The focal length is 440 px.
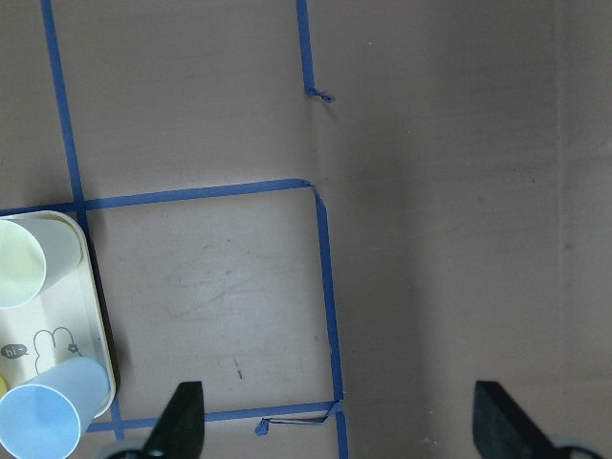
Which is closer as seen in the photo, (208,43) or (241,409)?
(208,43)

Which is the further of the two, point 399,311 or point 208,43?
point 399,311

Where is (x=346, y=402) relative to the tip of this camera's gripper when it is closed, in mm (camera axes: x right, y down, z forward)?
(29, 126, 316)

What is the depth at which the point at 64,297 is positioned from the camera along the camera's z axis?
1.512ft

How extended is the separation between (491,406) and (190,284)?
1.217 ft

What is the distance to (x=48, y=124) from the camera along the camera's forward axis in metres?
0.436

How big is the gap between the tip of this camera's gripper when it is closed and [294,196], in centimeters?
30.1

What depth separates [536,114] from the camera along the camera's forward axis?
0.434 m

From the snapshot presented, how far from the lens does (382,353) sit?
1.538 ft

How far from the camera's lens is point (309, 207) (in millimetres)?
447

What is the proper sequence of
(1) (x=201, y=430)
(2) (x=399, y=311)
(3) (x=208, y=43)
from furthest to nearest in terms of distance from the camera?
(2) (x=399, y=311), (3) (x=208, y=43), (1) (x=201, y=430)

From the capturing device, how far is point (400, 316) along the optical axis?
0.463 m

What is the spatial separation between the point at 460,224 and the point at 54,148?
413 millimetres

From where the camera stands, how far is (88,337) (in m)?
0.466

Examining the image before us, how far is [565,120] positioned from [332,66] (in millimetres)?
235

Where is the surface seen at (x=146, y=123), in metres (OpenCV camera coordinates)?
(-0.159, -0.106, 0.436)

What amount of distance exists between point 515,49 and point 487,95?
1.96 inches

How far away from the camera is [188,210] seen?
44.8 cm

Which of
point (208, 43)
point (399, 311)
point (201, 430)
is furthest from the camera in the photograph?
point (399, 311)

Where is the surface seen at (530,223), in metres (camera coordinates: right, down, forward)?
(0.225, -0.008, 0.449)

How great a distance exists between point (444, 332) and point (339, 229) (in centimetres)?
15.5

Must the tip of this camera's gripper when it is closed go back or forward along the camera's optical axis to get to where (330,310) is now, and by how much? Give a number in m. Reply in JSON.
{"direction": "forward", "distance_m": 0.302}

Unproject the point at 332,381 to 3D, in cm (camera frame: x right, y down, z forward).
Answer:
(2.5, 16.0, 47.3)

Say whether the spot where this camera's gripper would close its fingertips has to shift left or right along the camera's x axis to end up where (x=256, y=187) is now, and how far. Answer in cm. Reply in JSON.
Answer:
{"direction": "left", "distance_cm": 6.4}

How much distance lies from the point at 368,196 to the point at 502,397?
325mm

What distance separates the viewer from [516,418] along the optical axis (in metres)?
0.120

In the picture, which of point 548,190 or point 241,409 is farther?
point 241,409
